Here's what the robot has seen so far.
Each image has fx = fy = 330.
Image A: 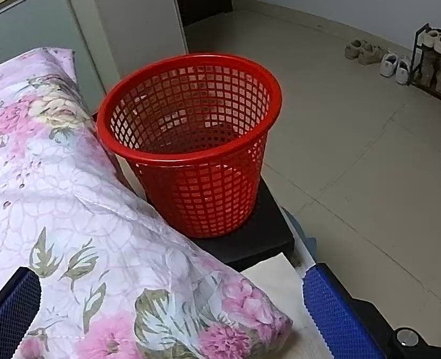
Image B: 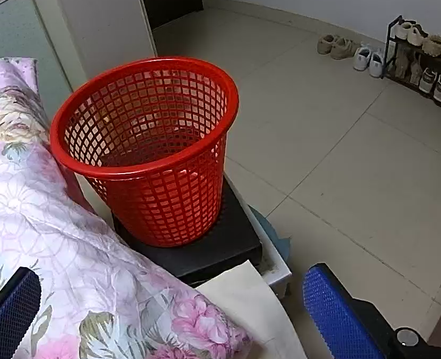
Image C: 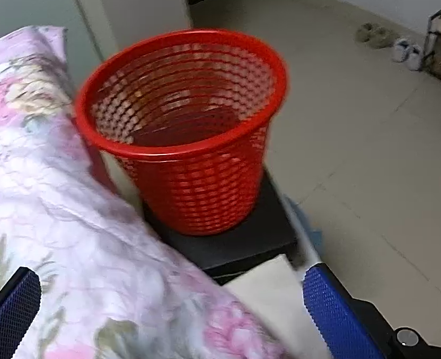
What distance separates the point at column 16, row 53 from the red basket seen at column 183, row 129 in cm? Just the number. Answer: 27.4
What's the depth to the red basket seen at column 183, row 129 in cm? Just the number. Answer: 44.0
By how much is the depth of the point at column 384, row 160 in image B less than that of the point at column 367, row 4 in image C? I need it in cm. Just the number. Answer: 45.4
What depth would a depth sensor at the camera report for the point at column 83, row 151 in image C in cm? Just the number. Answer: 25.7
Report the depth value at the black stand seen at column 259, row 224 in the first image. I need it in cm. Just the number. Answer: 44.9
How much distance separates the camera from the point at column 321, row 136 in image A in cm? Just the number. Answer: 124.5
